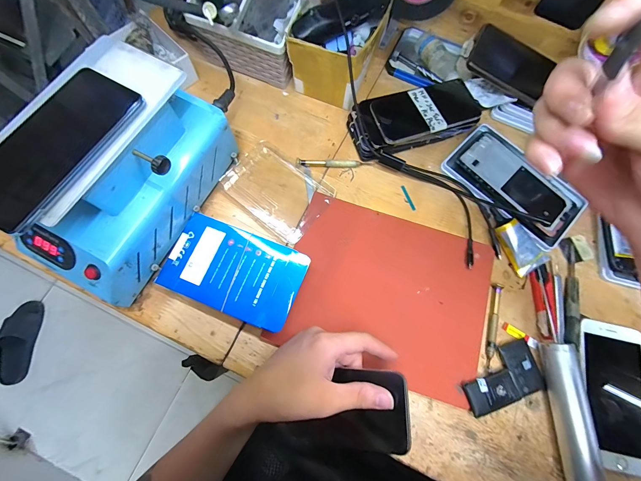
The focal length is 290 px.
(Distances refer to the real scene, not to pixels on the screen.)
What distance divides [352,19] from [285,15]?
0.322 feet

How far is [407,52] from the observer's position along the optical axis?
477 mm

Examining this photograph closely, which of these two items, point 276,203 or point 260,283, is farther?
point 276,203

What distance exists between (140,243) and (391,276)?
0.291 metres

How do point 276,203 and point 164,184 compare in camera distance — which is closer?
point 164,184

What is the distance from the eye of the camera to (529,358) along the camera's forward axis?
0.340 meters

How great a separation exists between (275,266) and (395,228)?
6.49 inches

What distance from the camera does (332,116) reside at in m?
0.441

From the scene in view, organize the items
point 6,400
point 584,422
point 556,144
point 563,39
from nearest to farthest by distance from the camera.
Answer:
1. point 556,144
2. point 584,422
3. point 563,39
4. point 6,400

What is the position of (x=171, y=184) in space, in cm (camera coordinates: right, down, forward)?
(-16.4, -6.2, 31.5)

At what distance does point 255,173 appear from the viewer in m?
0.406

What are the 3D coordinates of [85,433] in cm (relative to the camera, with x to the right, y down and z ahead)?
(-79.5, 65.1, 98.1)

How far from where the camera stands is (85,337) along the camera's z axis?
1.078 meters

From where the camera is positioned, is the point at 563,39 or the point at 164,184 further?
the point at 563,39

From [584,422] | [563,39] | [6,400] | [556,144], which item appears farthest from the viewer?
[6,400]

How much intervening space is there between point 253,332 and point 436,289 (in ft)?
0.757

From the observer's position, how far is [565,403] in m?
0.314

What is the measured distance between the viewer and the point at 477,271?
36.4cm

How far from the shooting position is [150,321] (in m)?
0.349

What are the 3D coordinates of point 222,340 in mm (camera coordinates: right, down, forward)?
(-117, 119, 342)

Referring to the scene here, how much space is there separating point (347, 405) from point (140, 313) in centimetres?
26.6

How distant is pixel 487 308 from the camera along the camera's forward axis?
35.8cm

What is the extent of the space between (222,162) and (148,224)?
0.121 metres
